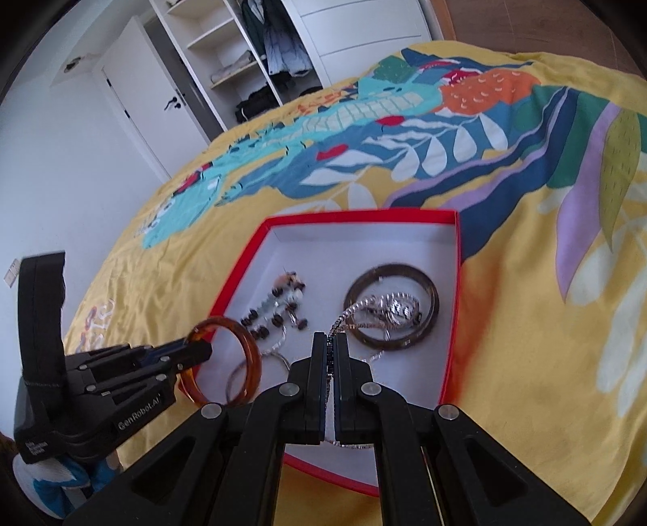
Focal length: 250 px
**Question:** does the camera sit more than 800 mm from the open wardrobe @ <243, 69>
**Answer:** Yes

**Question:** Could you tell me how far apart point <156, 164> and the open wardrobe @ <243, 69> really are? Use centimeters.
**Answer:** About 144.4 cm

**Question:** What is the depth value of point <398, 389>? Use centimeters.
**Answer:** About 15.3 cm

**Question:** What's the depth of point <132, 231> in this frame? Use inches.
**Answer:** About 29.7 in

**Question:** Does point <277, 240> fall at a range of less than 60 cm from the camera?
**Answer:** Yes

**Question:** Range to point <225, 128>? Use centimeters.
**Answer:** About 126.8 cm

